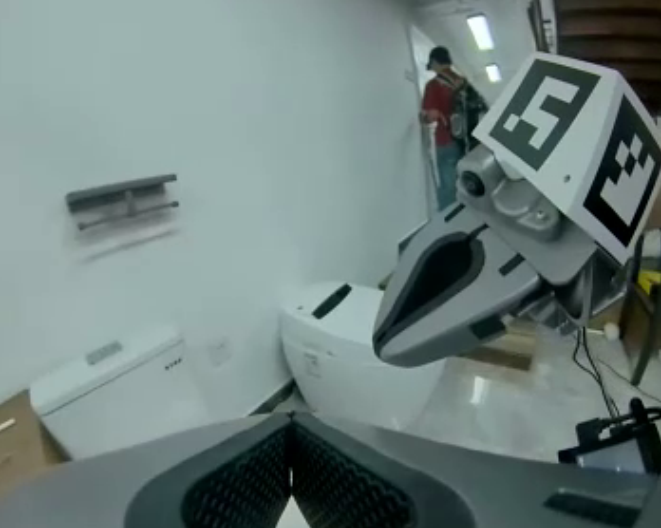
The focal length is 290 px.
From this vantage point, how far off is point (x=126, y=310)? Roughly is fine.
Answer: 71cm
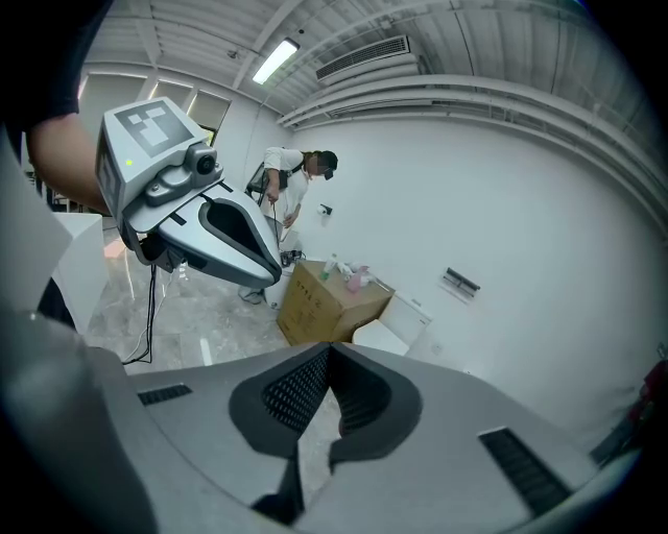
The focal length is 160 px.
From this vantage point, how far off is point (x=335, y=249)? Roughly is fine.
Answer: 206cm
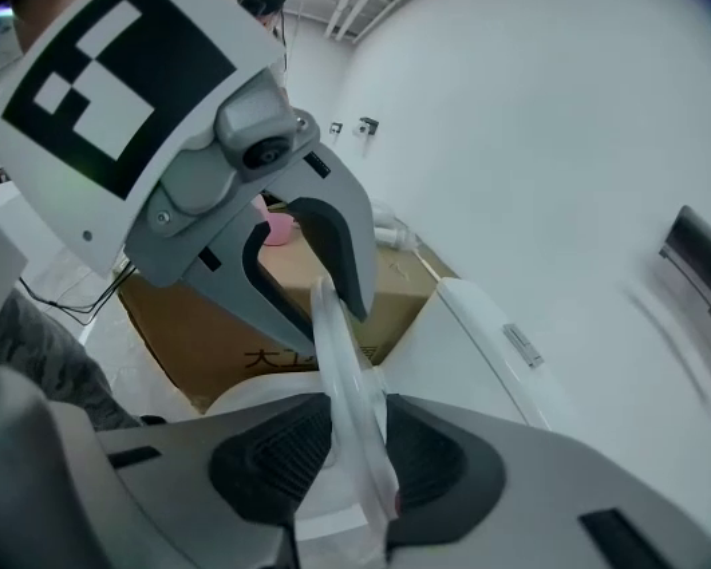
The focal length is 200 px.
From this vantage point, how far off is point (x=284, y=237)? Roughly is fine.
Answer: 45cm
